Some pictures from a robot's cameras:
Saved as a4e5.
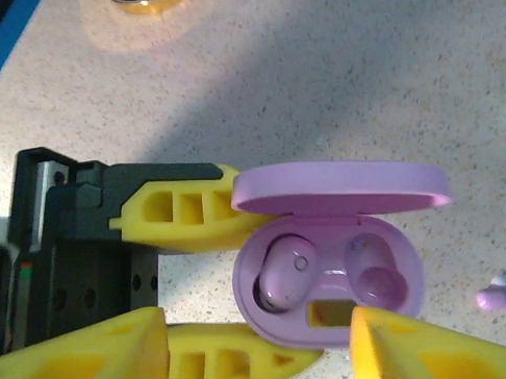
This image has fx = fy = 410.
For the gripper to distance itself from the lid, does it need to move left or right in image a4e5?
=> left
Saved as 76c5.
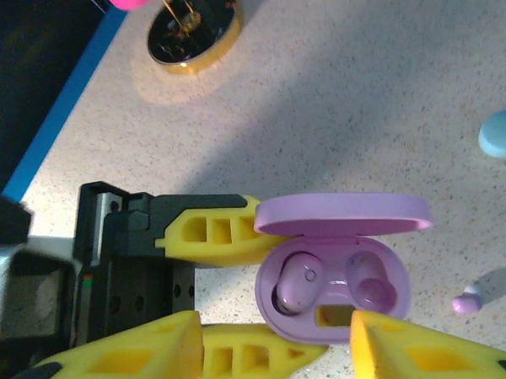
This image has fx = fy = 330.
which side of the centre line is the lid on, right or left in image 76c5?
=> right
